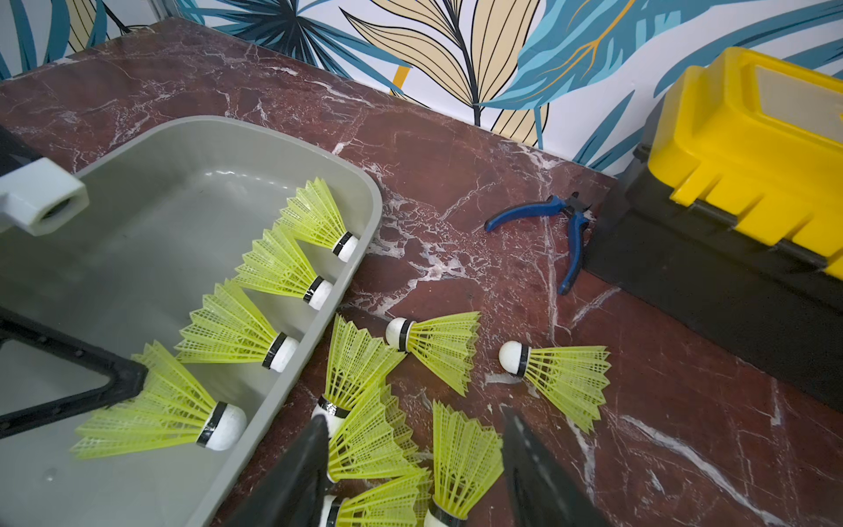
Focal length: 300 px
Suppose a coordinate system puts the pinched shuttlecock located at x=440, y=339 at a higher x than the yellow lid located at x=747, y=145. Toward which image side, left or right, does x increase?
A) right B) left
B
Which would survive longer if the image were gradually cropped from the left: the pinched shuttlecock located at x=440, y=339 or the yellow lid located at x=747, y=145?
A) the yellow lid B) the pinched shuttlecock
A
